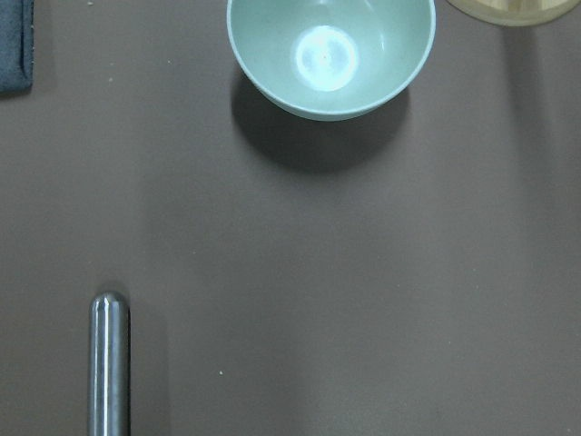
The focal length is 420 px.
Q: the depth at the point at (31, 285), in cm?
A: The camera is 29.9 centimeters from the point at (31, 285).
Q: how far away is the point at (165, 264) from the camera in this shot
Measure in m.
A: It's 0.301 meters away.
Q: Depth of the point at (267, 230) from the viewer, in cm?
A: Somewhere near 30.4 centimeters.
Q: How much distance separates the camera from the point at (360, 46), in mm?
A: Roughly 315 millimeters from the viewpoint.
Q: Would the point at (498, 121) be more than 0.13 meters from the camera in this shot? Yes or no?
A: Yes
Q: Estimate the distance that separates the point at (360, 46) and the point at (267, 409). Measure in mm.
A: It comes to 269 millimeters.
